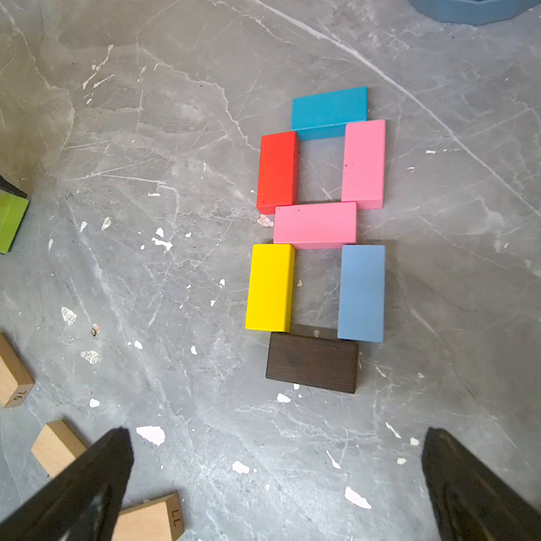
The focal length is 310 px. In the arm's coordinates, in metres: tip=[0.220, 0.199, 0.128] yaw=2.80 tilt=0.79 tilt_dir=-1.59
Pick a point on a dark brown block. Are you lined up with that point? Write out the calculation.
Dark brown block: pixel (312, 362)
Going straight down, the gripper lands at: (325, 403)
Error right in the image ≈ -0.006 m
Error up in the image ≈ 0.025 m
Image right, in the arm's axes = (cos(yaw), sin(yaw)) = (cos(2.80), sin(2.80)) = (-0.942, 0.335)
Image up, in the arm's axes = (-sin(yaw), cos(yaw)) = (-0.335, -0.942)
Move = error right · image right + error up · image up = -0.006 · (-0.942, 0.335) + 0.025 · (-0.335, -0.942) = (-0.003, -0.026) m
Goal = tip + move = (0.220, 0.199) + (-0.003, -0.026) = (0.217, 0.173) m
Distance to move = √((-0.003)² + (-0.026)²) = 0.026 m
Lined up (within 0.02 m)? 0.026 ≥ 0.02, so no
